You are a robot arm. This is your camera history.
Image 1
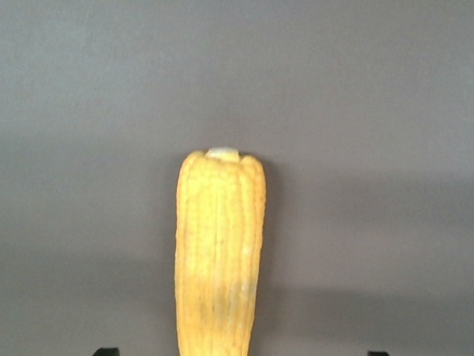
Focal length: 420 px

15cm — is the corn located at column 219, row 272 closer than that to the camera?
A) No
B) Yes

A)

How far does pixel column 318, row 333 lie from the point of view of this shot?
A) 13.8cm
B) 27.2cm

B)

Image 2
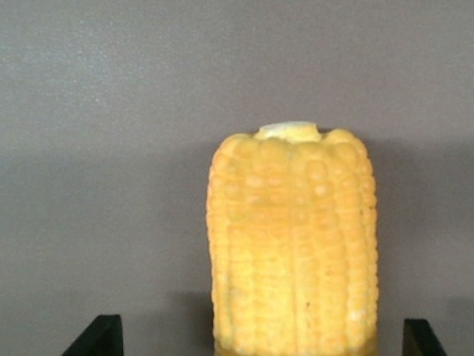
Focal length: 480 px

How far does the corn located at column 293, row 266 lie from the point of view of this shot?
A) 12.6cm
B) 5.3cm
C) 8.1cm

A)

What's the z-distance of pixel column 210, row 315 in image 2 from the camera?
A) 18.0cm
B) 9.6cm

A)

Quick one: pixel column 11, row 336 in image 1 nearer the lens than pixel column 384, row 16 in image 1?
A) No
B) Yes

A)

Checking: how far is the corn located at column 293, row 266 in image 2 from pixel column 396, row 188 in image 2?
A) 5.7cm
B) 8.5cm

A)

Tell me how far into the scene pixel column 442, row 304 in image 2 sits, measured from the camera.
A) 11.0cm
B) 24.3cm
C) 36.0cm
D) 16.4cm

D)

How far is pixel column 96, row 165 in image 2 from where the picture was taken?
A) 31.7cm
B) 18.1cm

B)

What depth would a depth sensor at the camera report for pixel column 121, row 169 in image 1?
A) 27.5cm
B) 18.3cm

A)

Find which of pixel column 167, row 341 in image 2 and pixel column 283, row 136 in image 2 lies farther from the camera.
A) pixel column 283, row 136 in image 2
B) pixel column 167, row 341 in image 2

B)

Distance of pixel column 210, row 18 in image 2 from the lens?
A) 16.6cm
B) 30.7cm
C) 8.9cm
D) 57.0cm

A)

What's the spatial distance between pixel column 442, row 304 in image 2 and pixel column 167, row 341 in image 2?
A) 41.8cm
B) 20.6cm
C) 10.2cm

C)

